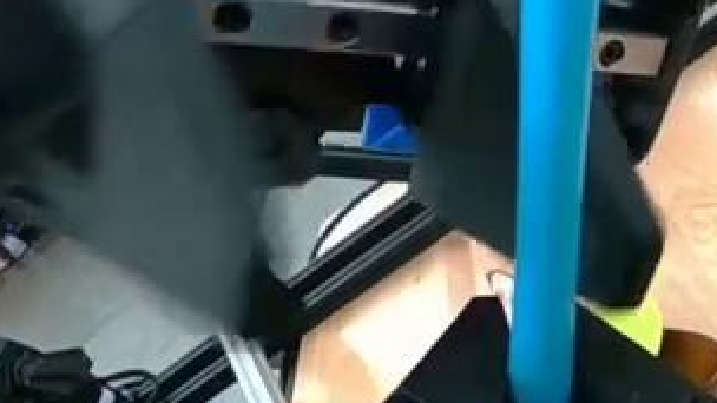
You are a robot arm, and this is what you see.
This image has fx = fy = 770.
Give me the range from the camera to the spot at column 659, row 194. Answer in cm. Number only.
45.8

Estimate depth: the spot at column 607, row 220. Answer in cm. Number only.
8.5

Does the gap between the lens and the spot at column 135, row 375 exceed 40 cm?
yep

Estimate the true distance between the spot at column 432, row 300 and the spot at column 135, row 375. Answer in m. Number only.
0.391

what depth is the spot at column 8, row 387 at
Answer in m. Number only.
0.724

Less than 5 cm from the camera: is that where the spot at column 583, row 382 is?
nope

